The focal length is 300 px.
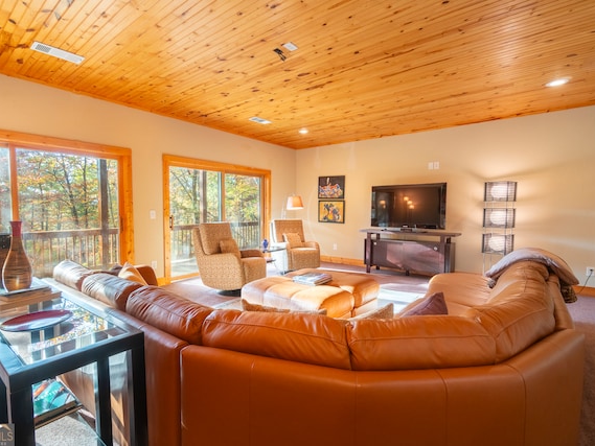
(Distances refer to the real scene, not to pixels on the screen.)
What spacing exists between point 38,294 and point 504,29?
12.0 ft

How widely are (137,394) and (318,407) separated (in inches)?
28.7

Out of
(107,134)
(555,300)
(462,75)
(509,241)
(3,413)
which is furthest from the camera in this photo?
(509,241)

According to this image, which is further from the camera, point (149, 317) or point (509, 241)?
point (509, 241)

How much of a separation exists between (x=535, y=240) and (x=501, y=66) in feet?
9.71

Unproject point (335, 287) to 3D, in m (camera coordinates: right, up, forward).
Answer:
(0.37, -0.64, 3.03)

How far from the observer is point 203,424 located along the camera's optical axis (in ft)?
3.39

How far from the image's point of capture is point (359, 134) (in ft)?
19.4

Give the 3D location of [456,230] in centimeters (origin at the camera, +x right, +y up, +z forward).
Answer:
(275, -13, 543)

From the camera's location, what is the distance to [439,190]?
527cm

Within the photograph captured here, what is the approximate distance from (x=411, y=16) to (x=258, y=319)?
7.86ft

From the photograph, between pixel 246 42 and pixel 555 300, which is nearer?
pixel 555 300

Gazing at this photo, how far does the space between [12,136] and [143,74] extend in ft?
5.19

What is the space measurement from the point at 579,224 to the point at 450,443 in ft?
16.7

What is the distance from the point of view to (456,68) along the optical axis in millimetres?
3132

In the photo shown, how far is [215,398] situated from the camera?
99 centimetres

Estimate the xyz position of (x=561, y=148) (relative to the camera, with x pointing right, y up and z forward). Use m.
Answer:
(3.78, 1.07, 4.57)

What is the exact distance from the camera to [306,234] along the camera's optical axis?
718 centimetres

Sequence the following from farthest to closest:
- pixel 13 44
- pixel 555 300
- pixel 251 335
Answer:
1. pixel 13 44
2. pixel 555 300
3. pixel 251 335

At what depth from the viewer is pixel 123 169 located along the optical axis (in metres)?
4.16

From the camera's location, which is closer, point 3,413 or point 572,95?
point 3,413

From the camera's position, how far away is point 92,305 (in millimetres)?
1508

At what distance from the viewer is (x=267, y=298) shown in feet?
9.32
